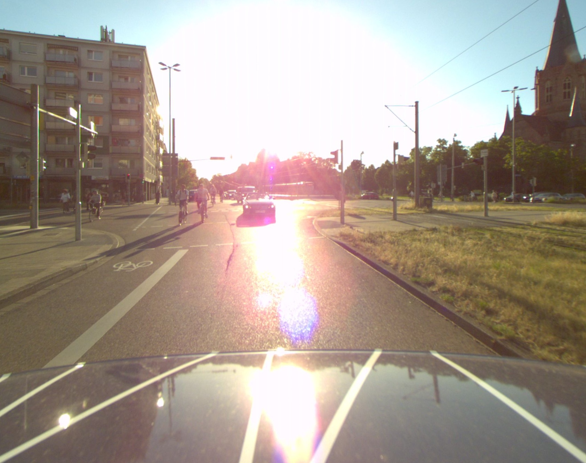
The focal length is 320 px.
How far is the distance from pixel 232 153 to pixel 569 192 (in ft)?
277

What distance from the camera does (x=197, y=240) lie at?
10506 millimetres

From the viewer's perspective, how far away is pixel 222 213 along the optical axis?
69.1 feet

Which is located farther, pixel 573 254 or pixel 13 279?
pixel 573 254

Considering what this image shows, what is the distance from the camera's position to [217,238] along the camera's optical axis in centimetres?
1079

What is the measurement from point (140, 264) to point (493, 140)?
302 feet

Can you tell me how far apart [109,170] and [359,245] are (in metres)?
40.7

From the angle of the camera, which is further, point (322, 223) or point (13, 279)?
point (322, 223)

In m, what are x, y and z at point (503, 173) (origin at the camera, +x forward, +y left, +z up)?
(77.77, -49.59, 14.29)

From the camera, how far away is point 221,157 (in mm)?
43292

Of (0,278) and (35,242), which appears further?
(35,242)

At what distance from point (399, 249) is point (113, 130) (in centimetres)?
4170

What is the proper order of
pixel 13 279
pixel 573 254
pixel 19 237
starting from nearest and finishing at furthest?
1. pixel 13 279
2. pixel 573 254
3. pixel 19 237

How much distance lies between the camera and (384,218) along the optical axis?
17.1 meters

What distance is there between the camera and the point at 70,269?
258 inches

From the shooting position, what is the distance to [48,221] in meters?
17.1

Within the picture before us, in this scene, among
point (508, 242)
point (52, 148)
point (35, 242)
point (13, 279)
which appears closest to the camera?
point (13, 279)

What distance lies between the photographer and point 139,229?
13531 millimetres

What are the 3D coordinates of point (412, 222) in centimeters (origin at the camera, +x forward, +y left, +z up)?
(1501, -543, 51)

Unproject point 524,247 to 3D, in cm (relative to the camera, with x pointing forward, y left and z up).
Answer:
(889, -605, -34)

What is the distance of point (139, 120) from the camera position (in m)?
39.8

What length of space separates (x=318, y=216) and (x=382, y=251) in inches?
432

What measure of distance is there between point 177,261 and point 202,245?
209cm
